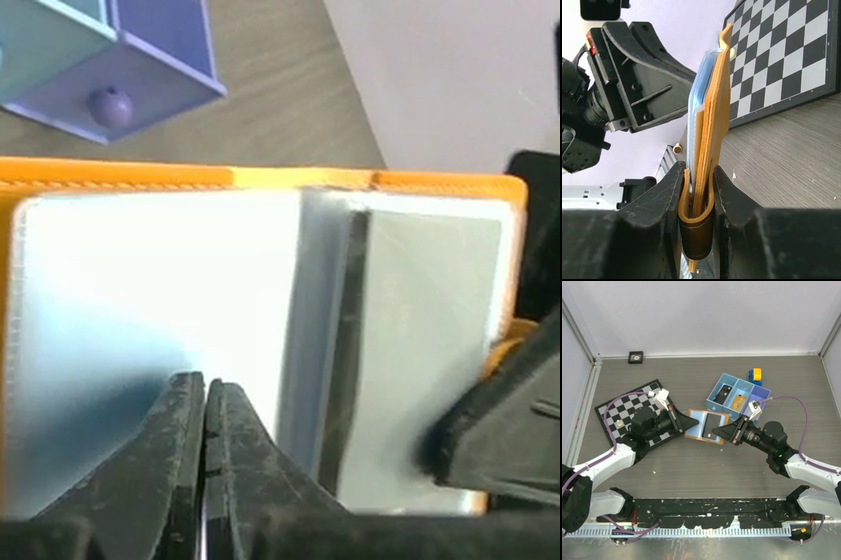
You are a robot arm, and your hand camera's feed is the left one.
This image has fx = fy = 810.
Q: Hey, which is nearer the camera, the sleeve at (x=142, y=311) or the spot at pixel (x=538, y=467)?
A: the sleeve at (x=142, y=311)
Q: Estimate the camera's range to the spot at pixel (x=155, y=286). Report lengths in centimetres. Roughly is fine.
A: 13 cm
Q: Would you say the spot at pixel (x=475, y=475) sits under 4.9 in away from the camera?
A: no
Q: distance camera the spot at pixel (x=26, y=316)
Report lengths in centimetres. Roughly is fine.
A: 12 cm
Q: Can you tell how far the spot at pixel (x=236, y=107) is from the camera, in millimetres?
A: 543 mm
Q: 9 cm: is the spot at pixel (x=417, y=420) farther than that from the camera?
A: yes
